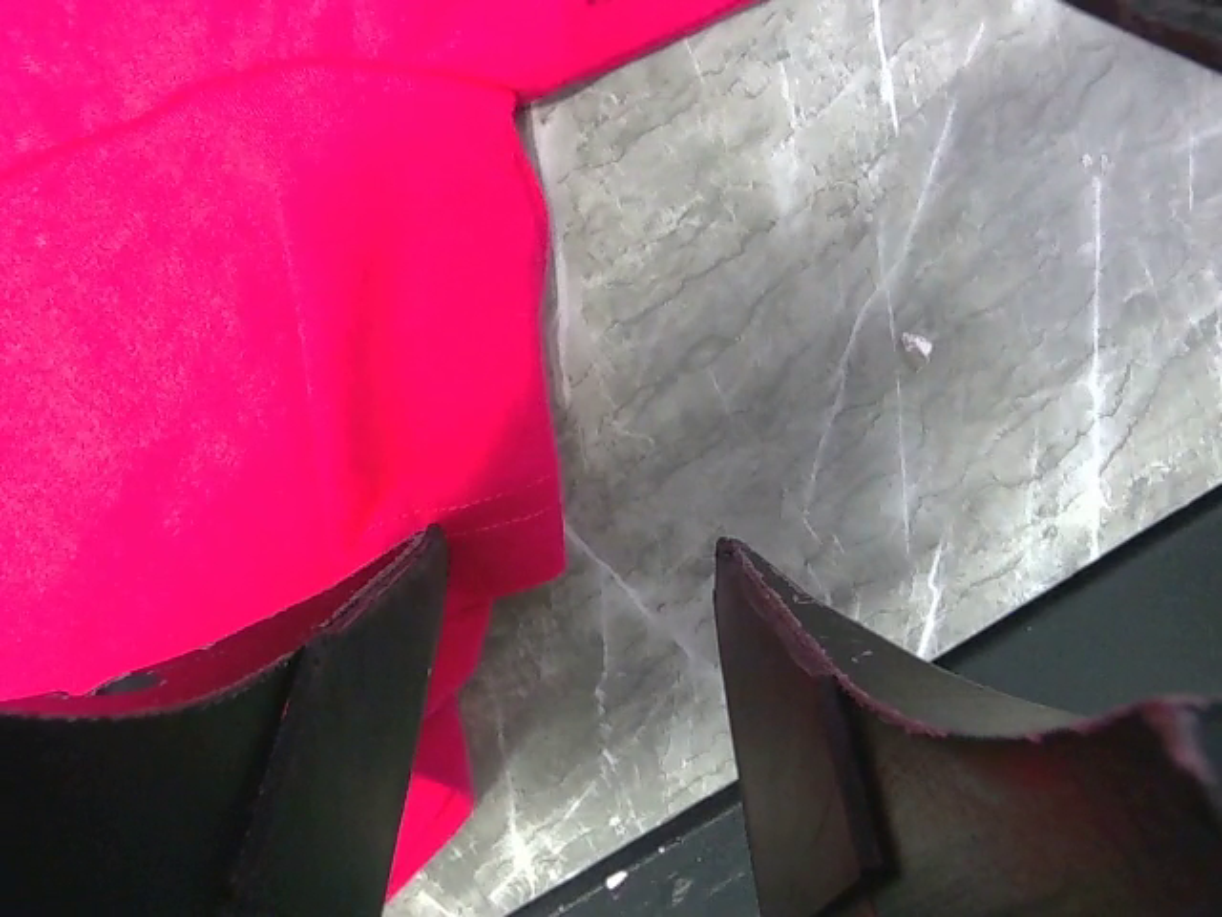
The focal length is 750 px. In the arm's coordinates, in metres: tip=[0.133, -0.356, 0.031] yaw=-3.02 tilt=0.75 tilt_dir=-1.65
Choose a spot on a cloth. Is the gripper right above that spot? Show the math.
Cloth: at (273, 218)
Spot straight below the gripper: (569, 534)
Error right in the picture ≈ -0.058 m
Error up in the picture ≈ 0.066 m
Picture right, in the arm's axes = (cos(yaw), sin(yaw)) = (cos(-3.02), sin(-3.02)) = (-0.993, -0.121)
Picture up, in the arm's axes = (-sin(yaw), cos(yaw)) = (0.121, -0.993)
Move = error right × picture right + error up × picture up = -0.058 × (-0.993, -0.121) + 0.066 × (0.121, -0.993) = (0.066, -0.059) m
Goal = tip + move = (0.133, -0.356) + (0.066, -0.059) = (0.199, -0.415) m
Length of the move = √(0.066² + (-0.059)²) = 0.089 m
Lined up (within 0.02 m)? 0.089 ≥ 0.02, so no
